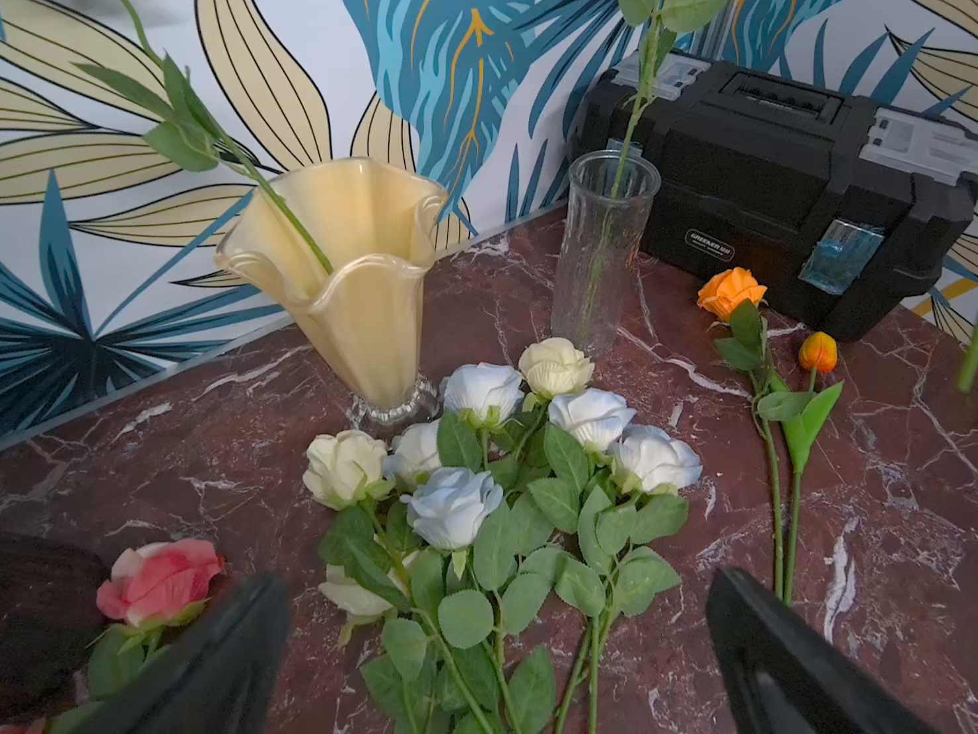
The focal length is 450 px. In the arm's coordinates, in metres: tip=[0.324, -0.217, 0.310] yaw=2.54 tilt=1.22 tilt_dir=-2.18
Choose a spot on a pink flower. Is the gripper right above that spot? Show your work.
Pink flower: pixel (160, 575)
Going straight down, the gripper lands at: (483, 713)
Offset right in the picture: about -0.241 m
Offset up in the picture: about 0.074 m
Picture right, in the arm's axes = (cos(yaw), sin(yaw)) = (cos(2.54), sin(2.54)) = (-0.824, 0.566)
Picture up, in the arm's axes = (-sin(yaw), cos(yaw)) = (-0.566, -0.824)
Move = offset right * picture right + offset up * picture up = -0.241 * (-0.824, 0.566) + 0.074 * (-0.566, -0.824) = (0.157, -0.197) m
Goal = tip + move = (0.324, -0.217) + (0.157, -0.197) = (0.481, -0.414) m
Length of the move = sqrt(0.157^2 + (-0.197)^2) = 0.252 m
Lined up (within 0.02 m)? 0.252 >= 0.02, so no
